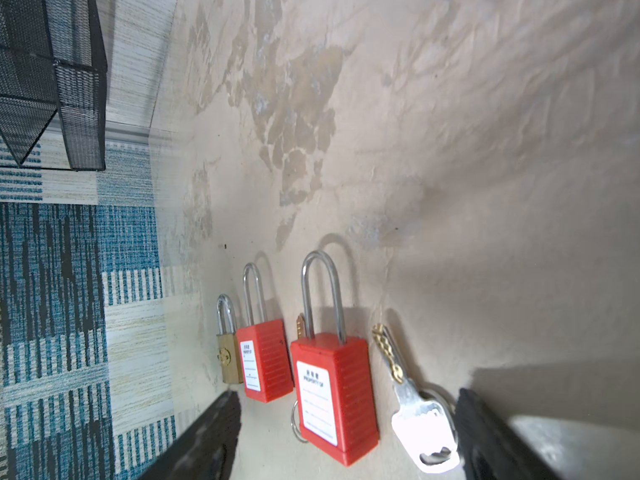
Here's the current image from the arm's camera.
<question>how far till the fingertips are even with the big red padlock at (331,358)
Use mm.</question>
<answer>28 millimetres</answer>
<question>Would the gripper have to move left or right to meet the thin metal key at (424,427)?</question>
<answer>right</answer>
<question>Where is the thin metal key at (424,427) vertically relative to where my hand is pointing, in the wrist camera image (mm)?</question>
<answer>22 millimetres down</answer>
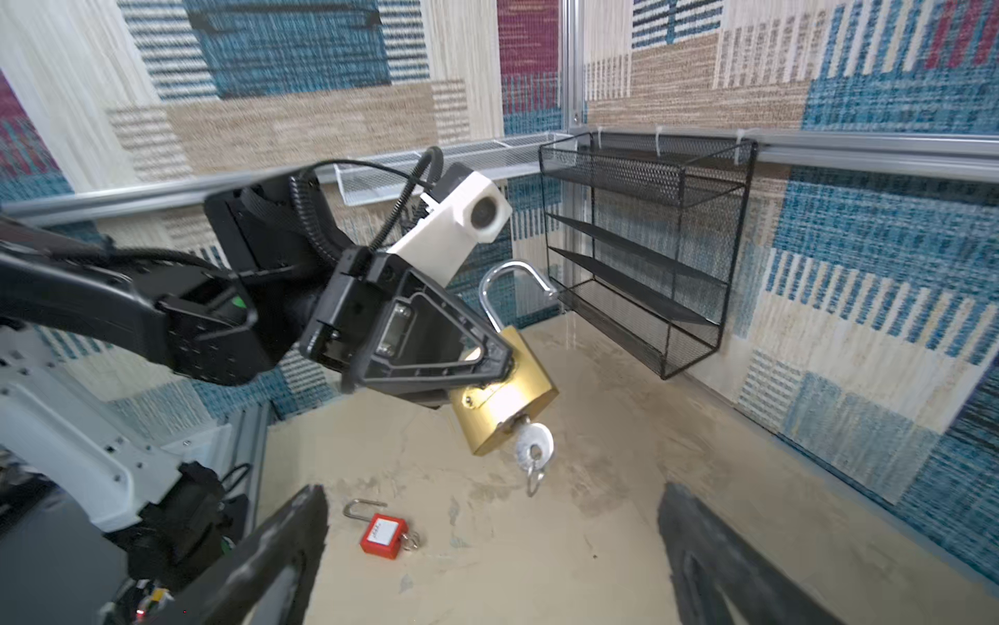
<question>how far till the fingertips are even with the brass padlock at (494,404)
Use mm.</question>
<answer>63 millimetres</answer>
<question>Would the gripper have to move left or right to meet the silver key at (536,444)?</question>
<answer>right</answer>
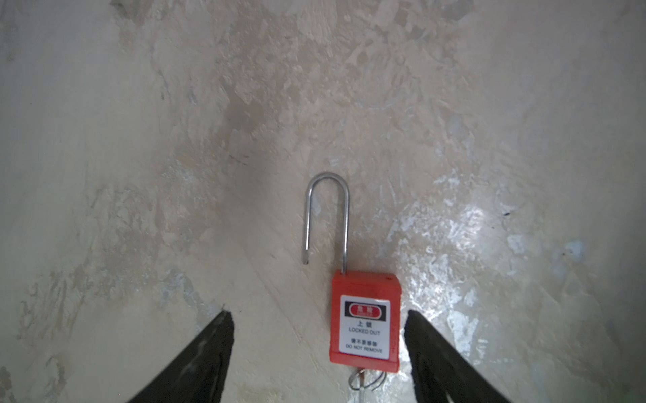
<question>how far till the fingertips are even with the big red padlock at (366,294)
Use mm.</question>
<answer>29 millimetres</answer>
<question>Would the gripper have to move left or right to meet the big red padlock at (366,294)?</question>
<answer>right</answer>
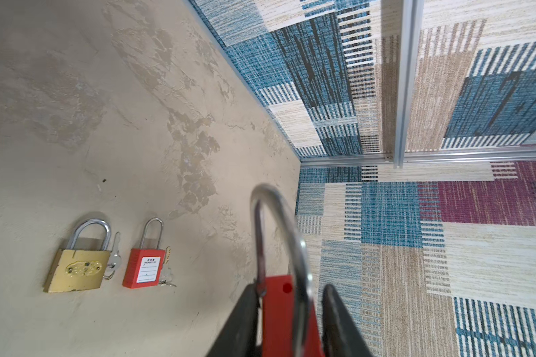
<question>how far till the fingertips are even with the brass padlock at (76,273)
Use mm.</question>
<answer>111 millimetres</answer>
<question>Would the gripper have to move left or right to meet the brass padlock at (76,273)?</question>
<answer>left</answer>
